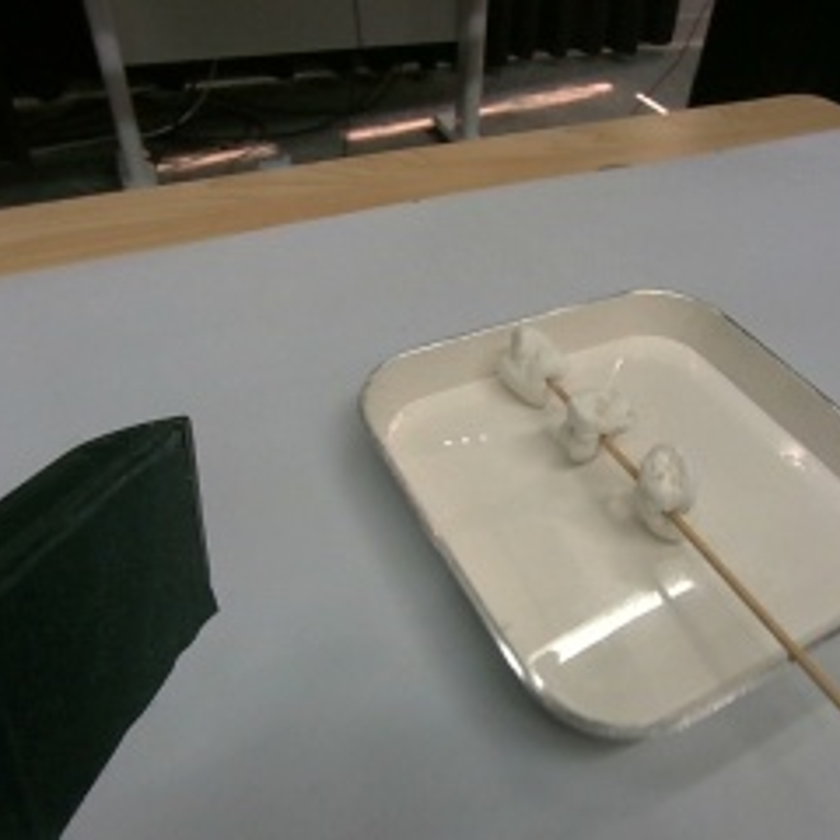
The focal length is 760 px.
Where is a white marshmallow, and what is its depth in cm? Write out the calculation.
Position in the image: (533, 362)
Opposite edges: (514, 390), (547, 341)
Apparent size = √((547 − 514)² + (390 − 341)²) = 59 px
Physical size ≈ 2.2 cm
Depth = focal length × physical size ÷ apparent size = 760 × 2.2 ÷ 59 = 28.3 cm
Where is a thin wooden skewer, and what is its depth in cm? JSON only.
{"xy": [796, 652], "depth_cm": 19.4}
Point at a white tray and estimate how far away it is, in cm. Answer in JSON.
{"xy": [631, 638], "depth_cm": 21.1}
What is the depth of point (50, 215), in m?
0.377
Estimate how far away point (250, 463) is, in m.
0.246
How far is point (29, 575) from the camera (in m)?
0.063
